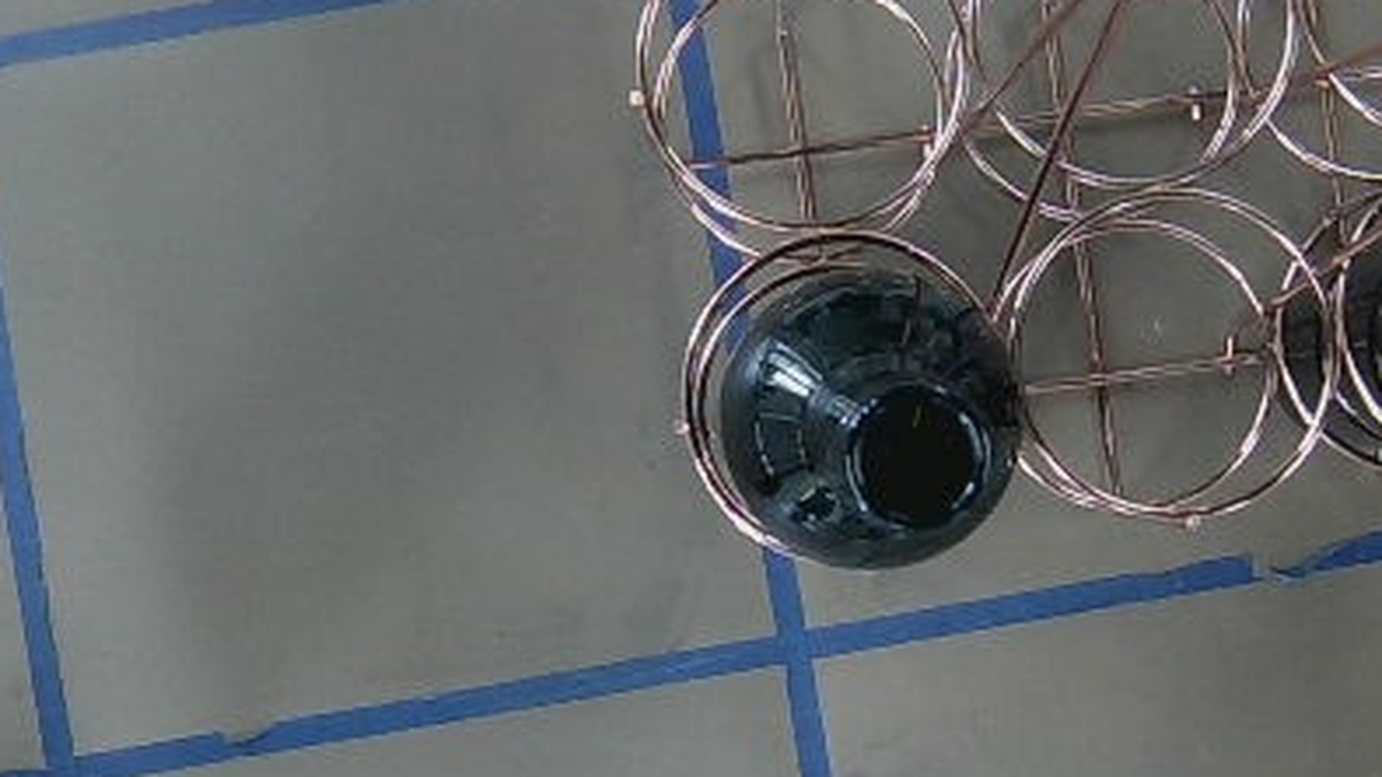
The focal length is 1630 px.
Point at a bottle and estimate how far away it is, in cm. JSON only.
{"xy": [865, 411], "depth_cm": 28.1}
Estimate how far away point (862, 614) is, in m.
0.54
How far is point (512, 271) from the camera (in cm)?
53.7
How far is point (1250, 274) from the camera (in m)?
0.54
